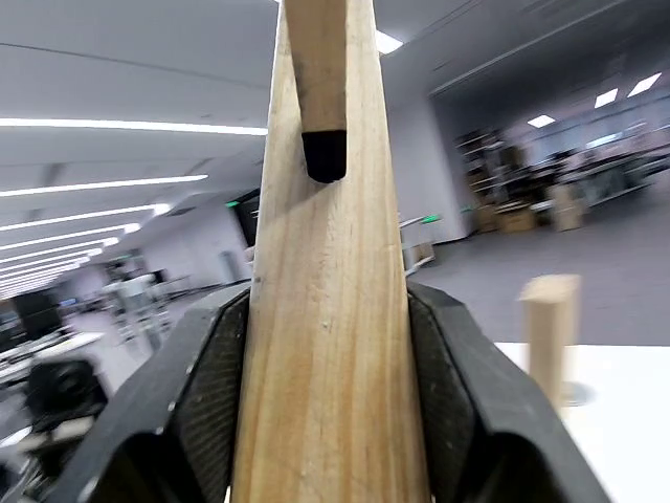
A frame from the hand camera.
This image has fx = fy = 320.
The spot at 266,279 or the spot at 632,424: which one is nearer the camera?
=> The spot at 266,279 is nearer.
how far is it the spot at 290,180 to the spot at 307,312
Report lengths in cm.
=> I'd say 3.9 cm.
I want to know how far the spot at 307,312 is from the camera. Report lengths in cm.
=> I'd say 7.8 cm.
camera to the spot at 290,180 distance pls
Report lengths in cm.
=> Roughly 9.1 cm.
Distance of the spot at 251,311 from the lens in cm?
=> Around 8.1 cm.
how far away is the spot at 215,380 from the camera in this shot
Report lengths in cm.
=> I'd estimate 6.5 cm.
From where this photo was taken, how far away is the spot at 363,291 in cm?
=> The depth is 7.9 cm.
